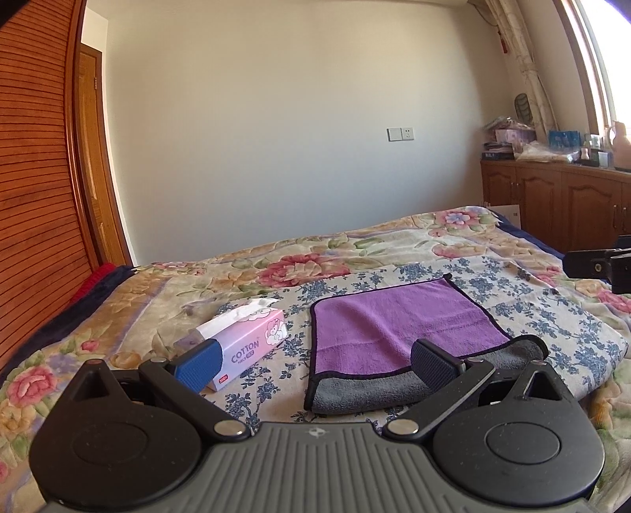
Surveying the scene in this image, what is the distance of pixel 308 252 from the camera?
1.01 metres

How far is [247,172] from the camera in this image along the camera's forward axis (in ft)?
5.75

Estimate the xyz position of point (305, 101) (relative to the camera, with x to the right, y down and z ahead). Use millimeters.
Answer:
(-78, -1079, 1617)

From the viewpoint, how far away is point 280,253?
1029 mm

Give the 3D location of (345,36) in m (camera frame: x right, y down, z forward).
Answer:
(0.180, -1.558, 1.457)

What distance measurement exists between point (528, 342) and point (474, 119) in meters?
2.01

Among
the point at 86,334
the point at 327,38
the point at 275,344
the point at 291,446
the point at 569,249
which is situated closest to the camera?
the point at 291,446

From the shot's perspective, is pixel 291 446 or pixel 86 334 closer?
pixel 291 446

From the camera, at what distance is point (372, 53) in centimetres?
151.1

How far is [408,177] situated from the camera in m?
1.82

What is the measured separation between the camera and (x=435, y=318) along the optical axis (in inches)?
17.85

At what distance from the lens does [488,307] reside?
0.45 metres

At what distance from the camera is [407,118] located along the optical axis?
1681mm

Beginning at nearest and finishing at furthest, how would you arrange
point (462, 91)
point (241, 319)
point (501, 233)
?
point (241, 319), point (501, 233), point (462, 91)

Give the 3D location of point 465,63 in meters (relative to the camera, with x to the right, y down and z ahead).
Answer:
(1.070, -1.522, 1.524)

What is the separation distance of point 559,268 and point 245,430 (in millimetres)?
837

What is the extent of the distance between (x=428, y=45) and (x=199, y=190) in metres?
1.89

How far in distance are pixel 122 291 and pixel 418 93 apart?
1988 millimetres

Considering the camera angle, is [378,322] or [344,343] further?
[378,322]

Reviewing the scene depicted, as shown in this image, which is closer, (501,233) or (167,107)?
(501,233)

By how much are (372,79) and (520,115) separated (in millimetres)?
1175

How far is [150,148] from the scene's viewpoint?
1.63 metres

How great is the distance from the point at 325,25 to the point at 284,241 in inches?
61.03
